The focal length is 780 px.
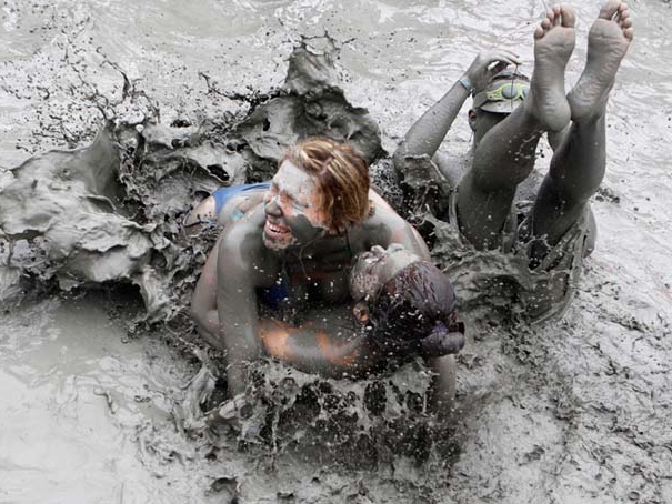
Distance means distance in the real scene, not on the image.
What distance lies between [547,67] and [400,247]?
3.19 ft

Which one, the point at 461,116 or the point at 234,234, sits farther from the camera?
the point at 461,116

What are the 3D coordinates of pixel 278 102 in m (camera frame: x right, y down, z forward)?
(-0.38, -0.98, 5.12)

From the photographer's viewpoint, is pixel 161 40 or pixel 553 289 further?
pixel 161 40

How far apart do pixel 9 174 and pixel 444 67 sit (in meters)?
3.96

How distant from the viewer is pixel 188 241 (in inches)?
171

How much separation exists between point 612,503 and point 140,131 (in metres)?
3.32

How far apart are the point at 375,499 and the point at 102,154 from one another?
2392mm

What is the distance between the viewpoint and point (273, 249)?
338cm

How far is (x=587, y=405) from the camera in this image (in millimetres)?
4082

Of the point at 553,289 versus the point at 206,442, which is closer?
the point at 206,442

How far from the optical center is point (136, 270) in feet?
13.2

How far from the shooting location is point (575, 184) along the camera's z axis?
4.01 m

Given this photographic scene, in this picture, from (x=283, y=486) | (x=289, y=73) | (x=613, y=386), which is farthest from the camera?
(x=289, y=73)

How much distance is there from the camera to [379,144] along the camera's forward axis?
508cm

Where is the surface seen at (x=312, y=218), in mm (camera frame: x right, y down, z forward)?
(-98, -142, 3287)

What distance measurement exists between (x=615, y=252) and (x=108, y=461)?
3616 mm

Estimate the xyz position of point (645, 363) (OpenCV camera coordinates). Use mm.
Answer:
(1738, 626, 4391)

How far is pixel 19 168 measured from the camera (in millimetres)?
3945

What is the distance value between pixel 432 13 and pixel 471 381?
483 centimetres

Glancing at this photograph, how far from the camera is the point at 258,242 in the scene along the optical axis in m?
3.44

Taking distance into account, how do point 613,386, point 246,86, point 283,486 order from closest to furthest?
point 283,486
point 613,386
point 246,86

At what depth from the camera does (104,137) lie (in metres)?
4.41
